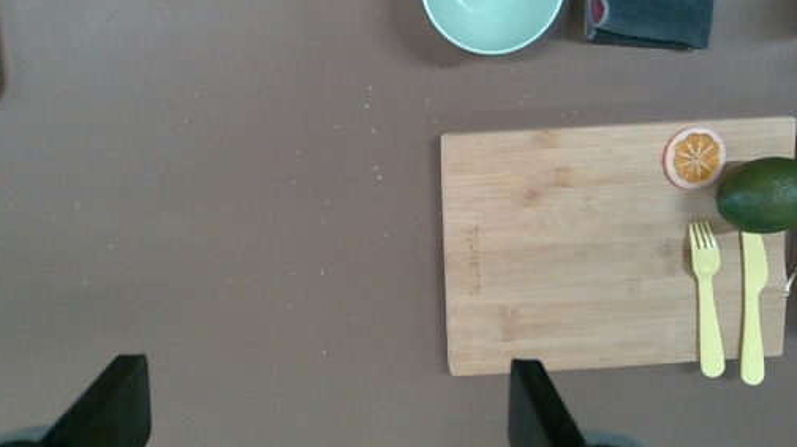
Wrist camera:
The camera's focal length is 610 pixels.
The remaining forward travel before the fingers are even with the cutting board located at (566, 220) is 40.2 cm.
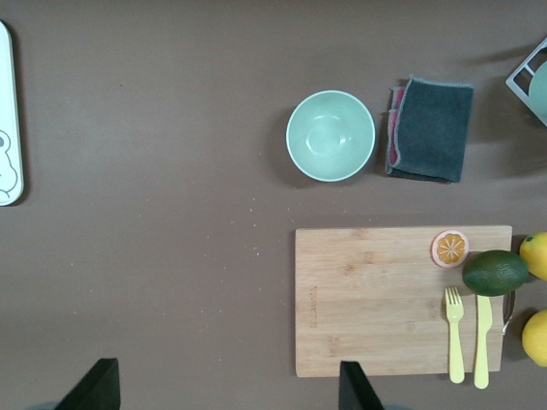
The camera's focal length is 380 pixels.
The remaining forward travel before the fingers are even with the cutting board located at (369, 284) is 40.1 cm.
